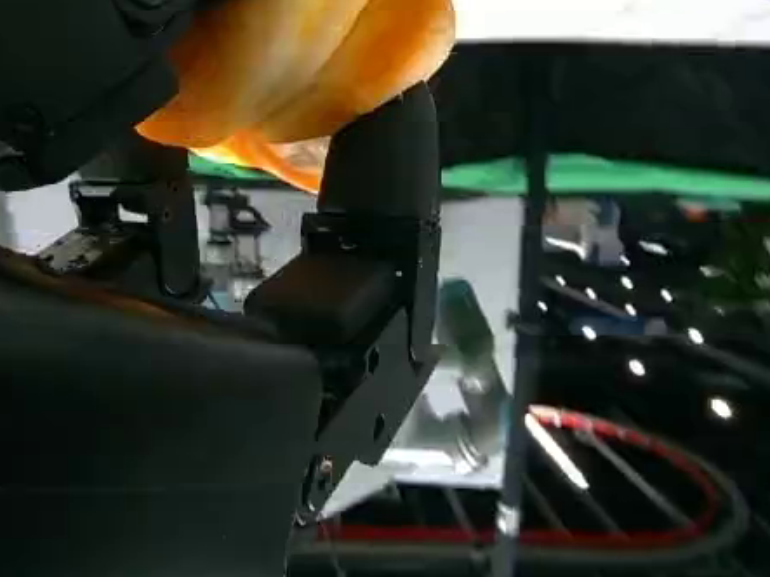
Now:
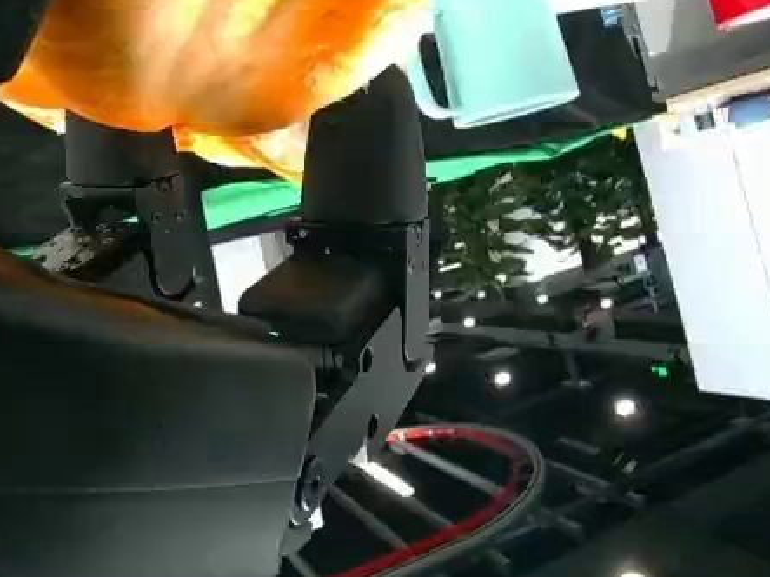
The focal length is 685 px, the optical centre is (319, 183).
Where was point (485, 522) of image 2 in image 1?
[661, 546]
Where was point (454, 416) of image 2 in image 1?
[653, 427]
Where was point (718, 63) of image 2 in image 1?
out of view
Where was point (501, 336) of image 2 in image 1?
[733, 364]
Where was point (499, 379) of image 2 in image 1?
[718, 409]
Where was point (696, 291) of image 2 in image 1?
out of view
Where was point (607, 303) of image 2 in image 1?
out of view
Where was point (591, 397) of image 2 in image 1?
out of view
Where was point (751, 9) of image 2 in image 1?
out of view
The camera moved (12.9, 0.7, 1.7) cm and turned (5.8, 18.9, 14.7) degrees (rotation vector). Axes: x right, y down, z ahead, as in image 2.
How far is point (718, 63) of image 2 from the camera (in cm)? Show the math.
Same point in image 1: out of view, so can't triangulate
Depth ≈ 192.3 cm
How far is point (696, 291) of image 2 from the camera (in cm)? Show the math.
Same point in image 1: out of view, so can't triangulate
Depth ≈ 252.3 cm
